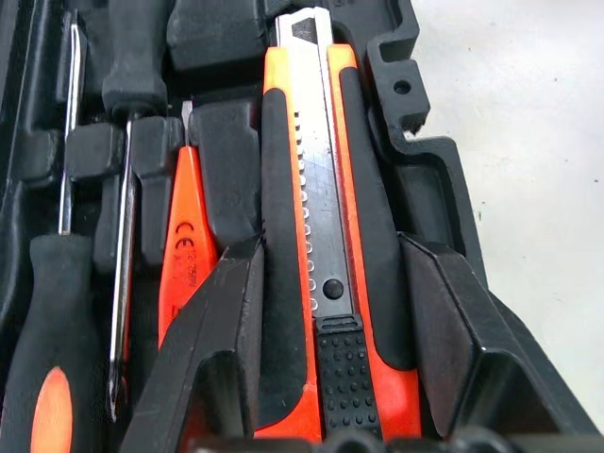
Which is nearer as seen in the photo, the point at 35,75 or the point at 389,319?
the point at 389,319

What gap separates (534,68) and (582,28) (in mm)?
25

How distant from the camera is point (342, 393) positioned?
0.09 meters

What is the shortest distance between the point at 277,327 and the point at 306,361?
11 mm

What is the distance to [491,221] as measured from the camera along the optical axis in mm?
114

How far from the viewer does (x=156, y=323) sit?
10.2 cm

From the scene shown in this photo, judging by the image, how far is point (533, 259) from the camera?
10.9 centimetres

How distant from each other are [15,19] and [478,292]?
16.8cm

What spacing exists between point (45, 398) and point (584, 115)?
0.18 meters

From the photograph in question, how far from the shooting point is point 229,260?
0.09 metres

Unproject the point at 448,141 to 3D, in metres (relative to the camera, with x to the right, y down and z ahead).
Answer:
(0.040, -0.024, 0.101)

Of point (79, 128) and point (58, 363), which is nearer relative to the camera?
point (58, 363)

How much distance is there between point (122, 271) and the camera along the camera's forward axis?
0.337ft

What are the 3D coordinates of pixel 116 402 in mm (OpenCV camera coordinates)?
(-48, 45, 96)

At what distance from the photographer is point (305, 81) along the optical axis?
11.5 cm

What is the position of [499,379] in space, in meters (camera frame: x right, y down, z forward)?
(0.033, 0.025, 0.062)

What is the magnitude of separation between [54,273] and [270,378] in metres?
0.06

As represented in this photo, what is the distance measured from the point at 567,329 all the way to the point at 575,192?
0.04 m

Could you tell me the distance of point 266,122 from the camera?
0.360 ft

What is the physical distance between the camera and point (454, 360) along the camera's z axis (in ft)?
0.22
